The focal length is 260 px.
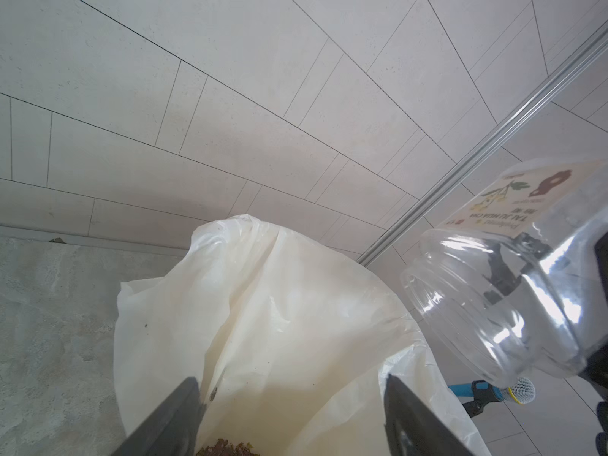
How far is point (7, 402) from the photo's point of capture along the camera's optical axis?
257mm

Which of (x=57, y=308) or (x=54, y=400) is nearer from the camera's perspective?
(x=54, y=400)

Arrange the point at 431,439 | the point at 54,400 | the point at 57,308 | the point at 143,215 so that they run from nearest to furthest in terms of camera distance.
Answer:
the point at 431,439
the point at 54,400
the point at 57,308
the point at 143,215

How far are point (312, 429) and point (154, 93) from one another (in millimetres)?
478

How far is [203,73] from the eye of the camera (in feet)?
1.23

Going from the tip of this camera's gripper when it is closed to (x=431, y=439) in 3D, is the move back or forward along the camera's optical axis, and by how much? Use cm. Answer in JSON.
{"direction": "back", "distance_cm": 3.0}

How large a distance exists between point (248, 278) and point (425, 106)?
0.51m

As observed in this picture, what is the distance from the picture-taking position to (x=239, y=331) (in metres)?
0.28

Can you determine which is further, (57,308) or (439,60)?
(439,60)

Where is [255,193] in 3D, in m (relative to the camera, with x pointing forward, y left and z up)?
(0.556, 0.109, 0.068)

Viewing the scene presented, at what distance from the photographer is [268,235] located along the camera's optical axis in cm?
24.9

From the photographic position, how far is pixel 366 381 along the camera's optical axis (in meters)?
0.28

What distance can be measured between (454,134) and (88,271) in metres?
0.81

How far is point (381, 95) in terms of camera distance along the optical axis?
0.50m

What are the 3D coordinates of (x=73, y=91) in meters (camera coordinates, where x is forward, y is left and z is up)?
(0.334, 0.308, 0.170)

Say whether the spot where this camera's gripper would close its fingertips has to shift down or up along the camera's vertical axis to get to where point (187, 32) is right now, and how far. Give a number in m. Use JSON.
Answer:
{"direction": "up", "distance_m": 0.293}

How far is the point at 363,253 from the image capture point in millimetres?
905

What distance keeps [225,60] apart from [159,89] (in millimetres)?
104

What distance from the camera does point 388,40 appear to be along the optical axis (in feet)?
1.43

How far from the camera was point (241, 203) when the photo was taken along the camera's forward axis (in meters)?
0.56

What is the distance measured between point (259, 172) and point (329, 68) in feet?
0.70

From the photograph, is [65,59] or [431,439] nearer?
[431,439]

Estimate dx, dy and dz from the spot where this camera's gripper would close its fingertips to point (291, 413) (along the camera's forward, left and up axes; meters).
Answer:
(0.243, 0.013, -0.182)

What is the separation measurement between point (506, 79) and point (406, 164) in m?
0.25

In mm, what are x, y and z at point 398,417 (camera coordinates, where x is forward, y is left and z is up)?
(79, -30, -56)

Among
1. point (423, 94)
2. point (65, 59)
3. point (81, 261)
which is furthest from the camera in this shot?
point (423, 94)

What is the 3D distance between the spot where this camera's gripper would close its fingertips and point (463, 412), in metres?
0.23
